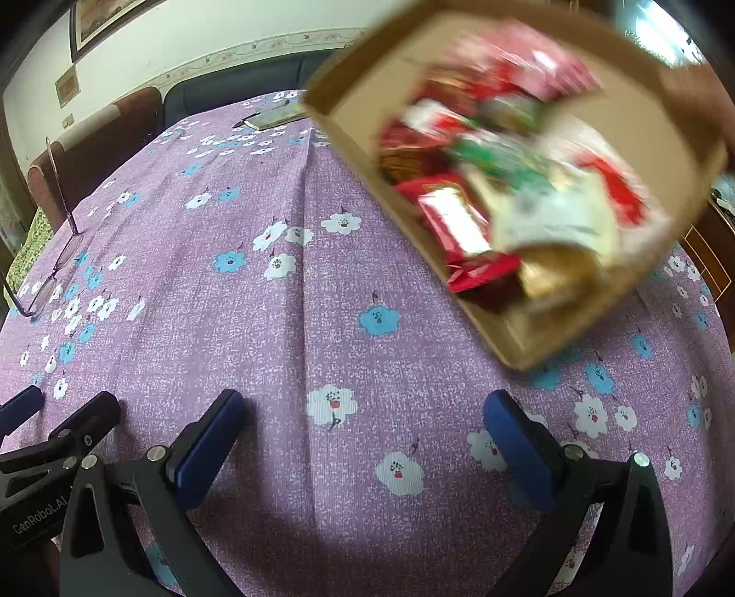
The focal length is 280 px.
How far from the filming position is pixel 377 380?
11.8 centimetres

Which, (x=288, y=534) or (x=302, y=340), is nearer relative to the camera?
(x=288, y=534)

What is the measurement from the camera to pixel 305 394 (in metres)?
0.114

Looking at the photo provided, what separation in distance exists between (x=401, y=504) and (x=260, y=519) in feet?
0.180

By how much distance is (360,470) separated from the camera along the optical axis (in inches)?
3.78

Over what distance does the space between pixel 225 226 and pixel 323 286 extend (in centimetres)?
10.2

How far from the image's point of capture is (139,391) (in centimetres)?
10.9

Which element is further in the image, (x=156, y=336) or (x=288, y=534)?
(x=156, y=336)

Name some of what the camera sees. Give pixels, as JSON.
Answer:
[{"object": "shallow cardboard box", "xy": [519, 340]}]

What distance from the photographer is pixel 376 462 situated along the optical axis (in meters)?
0.098

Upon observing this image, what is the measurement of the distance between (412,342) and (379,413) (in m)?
0.037

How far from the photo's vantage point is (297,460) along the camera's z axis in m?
0.098

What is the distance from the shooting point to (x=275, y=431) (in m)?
0.104

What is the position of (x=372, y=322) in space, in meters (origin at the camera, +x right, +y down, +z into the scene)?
(0.003, 0.006, 0.135)

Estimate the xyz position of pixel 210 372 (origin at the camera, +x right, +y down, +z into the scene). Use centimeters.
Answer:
(-7.4, 3.0, 11.9)

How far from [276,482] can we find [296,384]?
0.044 metres

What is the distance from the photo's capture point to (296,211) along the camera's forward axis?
18.9 centimetres

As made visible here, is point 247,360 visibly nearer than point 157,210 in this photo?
Yes
